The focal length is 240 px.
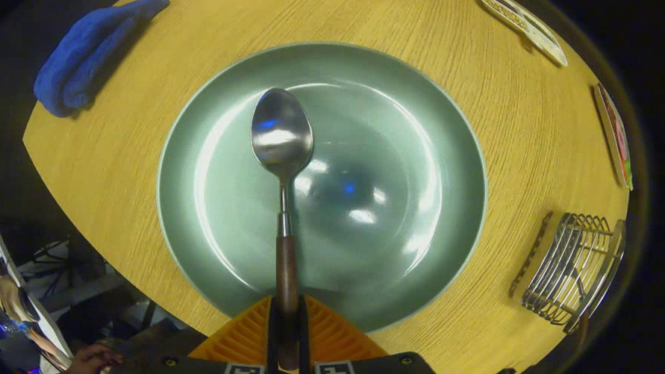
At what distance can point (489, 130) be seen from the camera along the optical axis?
15.5 centimetres

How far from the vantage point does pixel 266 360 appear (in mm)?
67

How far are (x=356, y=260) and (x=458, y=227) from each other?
7.0 centimetres

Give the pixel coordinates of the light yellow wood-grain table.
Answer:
(419, 8)

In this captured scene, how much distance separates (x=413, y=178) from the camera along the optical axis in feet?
0.47

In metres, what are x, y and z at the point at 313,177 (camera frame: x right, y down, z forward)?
(-0.011, -0.007, 0.148)

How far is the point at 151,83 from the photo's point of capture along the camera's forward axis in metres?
0.15

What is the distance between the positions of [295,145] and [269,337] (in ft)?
0.39

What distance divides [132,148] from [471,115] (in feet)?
0.91

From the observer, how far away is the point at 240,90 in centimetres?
13.7

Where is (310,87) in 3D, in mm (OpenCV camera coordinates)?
(-12, -77, 149)

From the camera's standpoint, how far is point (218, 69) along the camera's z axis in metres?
0.15

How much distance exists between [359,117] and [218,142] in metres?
0.09

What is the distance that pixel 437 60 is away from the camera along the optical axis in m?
0.15

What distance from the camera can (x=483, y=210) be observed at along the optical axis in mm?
123
